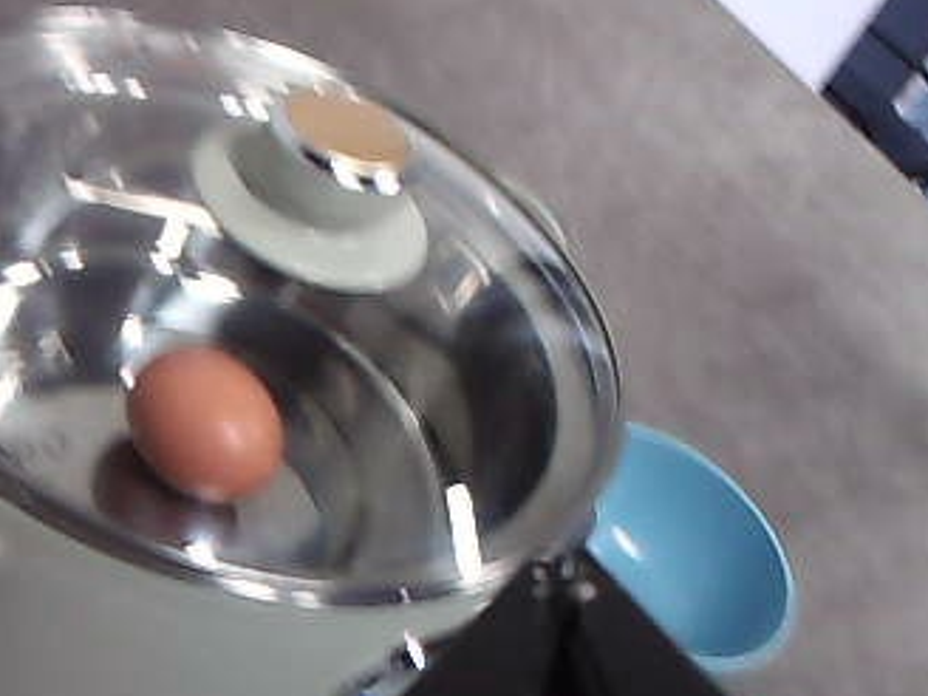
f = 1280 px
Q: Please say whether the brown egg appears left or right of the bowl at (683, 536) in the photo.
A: Left
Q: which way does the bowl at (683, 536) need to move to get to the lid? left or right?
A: Left
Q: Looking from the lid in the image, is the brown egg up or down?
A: Down
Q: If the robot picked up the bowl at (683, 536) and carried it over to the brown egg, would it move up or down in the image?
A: Up
